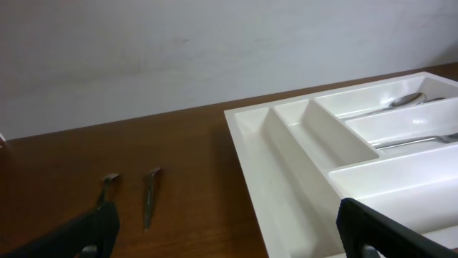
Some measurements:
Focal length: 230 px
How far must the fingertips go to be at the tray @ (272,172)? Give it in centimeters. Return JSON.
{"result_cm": 27.2}

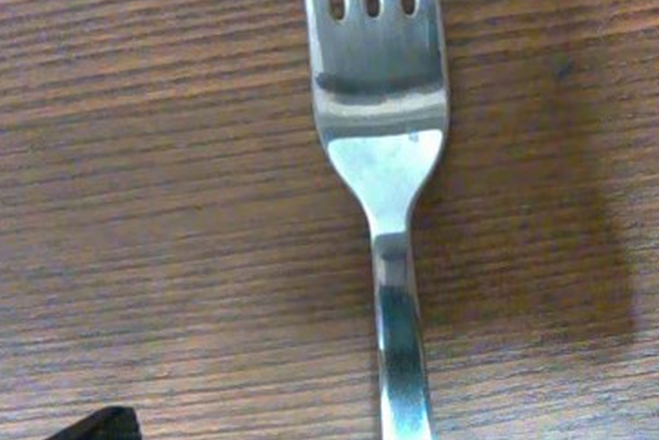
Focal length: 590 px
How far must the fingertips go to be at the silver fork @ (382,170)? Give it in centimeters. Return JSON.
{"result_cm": 4.9}

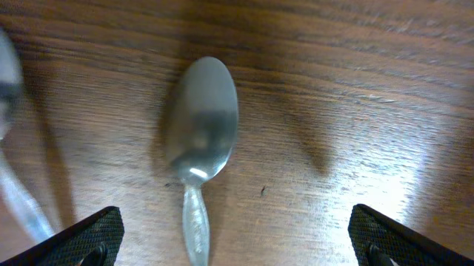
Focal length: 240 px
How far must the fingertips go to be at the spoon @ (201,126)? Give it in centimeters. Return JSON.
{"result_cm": 3.9}

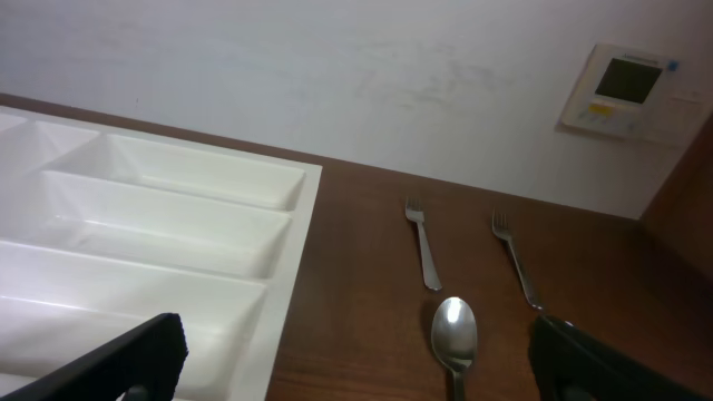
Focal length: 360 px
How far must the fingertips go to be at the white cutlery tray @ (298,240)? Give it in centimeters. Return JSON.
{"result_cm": 22.9}

